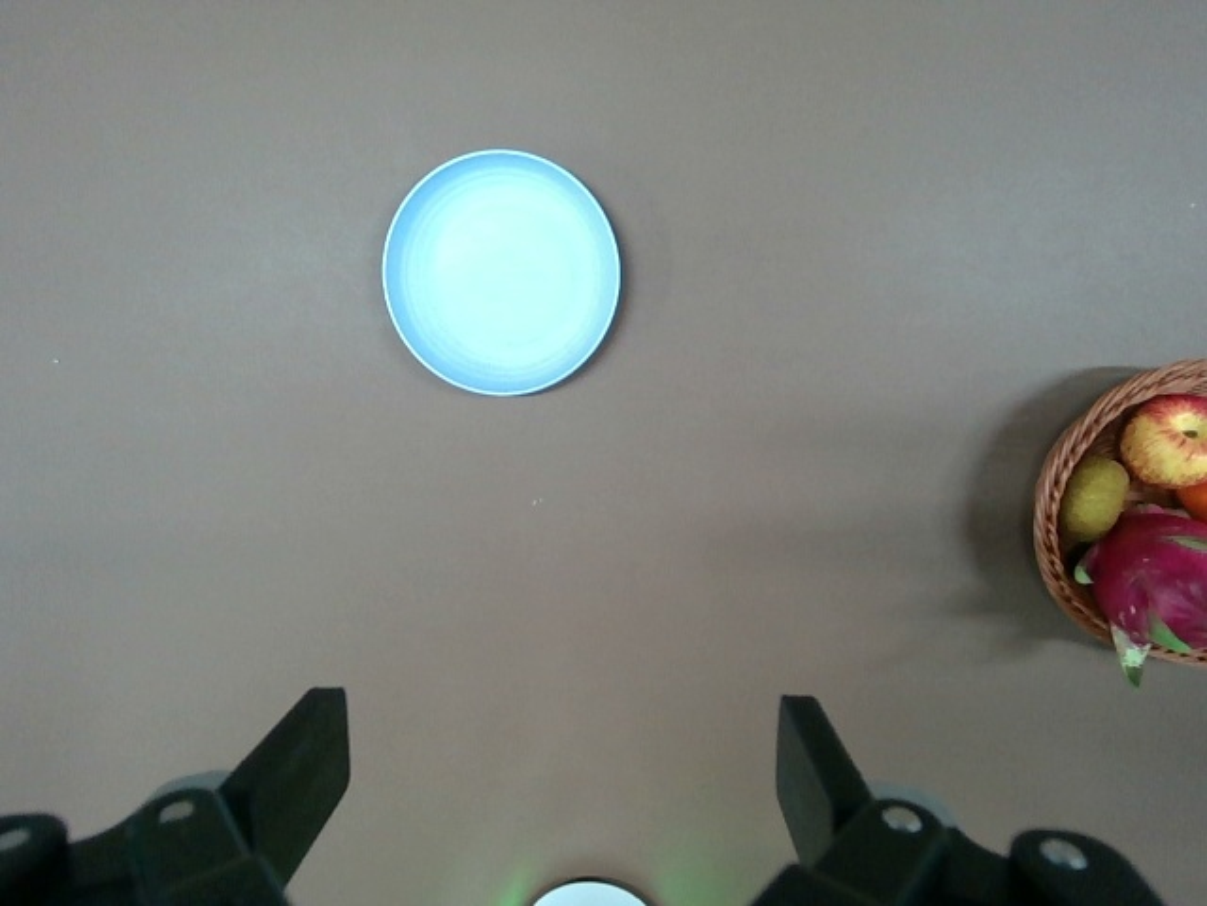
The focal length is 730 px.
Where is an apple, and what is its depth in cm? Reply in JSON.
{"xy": [1162, 444], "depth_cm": 55.6}
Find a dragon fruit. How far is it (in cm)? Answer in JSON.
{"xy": [1145, 570], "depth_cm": 53.8}
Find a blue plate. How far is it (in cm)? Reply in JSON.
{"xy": [500, 263], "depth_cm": 61.8}
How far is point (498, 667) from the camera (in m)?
0.686
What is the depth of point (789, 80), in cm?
59.3
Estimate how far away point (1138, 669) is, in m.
0.568
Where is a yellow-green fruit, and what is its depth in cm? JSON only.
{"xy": [1096, 491], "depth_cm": 57.2}
